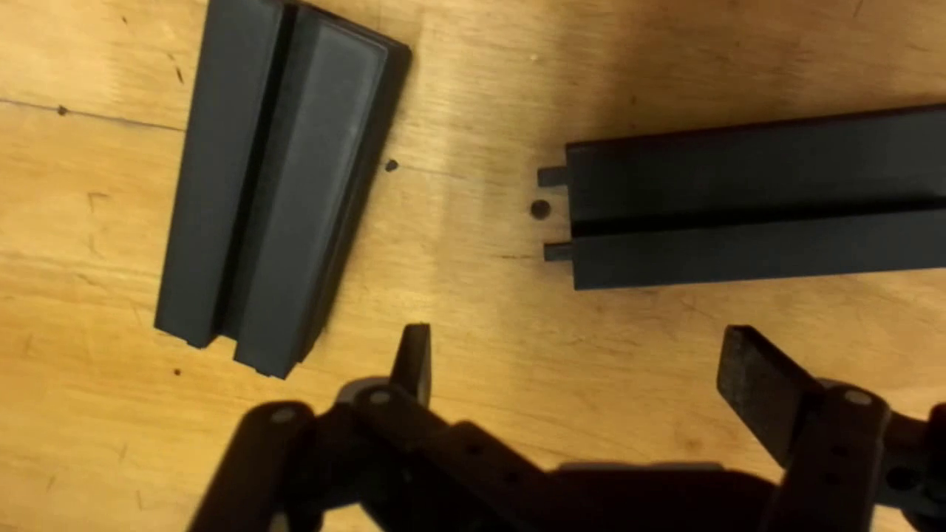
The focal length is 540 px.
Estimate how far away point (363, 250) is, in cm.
26.5
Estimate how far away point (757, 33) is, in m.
0.206
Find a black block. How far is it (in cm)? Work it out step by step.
Position in the image: (753, 177)
Opposite edges: (741, 126), (750, 279)
Span in pixels = sqrt((750 - 741)**2 + (279 - 126)**2) = 153 px
Actual span ~ 6.4 cm
Depth = focal length * actual span / span in pixels = 540 * 6.4 / 153 = 22.6 cm
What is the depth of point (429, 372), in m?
0.141
